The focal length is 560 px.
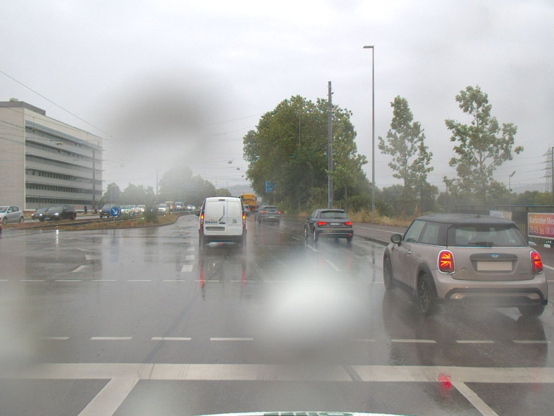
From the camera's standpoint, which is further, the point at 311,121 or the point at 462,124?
the point at 311,121

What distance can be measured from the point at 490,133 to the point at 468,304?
830 inches

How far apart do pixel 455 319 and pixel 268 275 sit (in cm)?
569

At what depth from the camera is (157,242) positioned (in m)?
35.0

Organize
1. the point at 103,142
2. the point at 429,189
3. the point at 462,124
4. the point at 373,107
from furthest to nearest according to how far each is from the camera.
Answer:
the point at 373,107 → the point at 429,189 → the point at 103,142 → the point at 462,124

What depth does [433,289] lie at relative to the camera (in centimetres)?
780

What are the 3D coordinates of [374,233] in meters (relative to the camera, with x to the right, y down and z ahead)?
(4.86, 1.22, 27.98)

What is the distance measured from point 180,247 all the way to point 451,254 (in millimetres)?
13437

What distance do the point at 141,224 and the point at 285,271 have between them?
81.7ft

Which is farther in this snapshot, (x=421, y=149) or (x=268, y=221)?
(x=268, y=221)

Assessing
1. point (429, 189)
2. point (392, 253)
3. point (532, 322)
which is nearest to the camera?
point (532, 322)

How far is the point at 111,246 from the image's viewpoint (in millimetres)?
34299

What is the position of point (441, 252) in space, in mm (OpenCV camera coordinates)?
(2252, 582, 7630)

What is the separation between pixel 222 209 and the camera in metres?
19.7

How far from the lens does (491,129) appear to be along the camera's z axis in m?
25.2

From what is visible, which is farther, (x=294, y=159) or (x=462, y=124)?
(x=294, y=159)

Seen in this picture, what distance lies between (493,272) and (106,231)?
29.9 metres

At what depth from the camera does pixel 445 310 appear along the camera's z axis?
7.50 meters

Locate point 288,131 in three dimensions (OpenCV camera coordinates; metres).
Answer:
(1.36, -8.72, 67.40)

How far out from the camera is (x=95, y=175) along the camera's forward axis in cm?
3403

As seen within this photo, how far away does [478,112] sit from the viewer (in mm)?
26251

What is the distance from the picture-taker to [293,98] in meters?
72.9

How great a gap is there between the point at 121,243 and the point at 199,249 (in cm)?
1640
